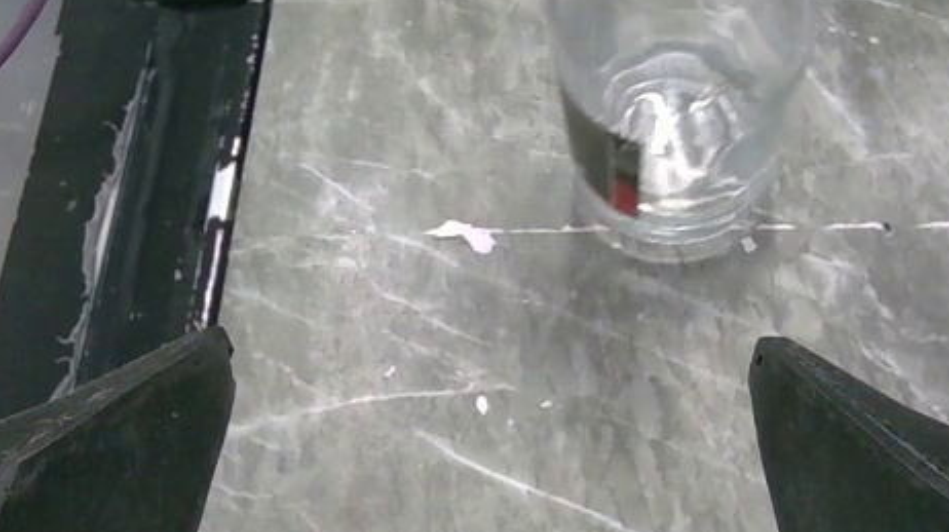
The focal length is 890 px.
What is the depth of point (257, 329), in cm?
43.1
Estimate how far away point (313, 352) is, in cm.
42.2
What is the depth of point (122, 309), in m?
0.443
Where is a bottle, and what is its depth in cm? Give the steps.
Location: (680, 23)
Edges: (549, 14), (812, 5)
Apparent size = sqrt((812 - 549)^2 + (14 - 5)^2) = 263 px
Actual size ≈ 8.3 cm
Depth = focal length * actual size / apparent size = 890 * 8.3 / 263 = 28.1 cm
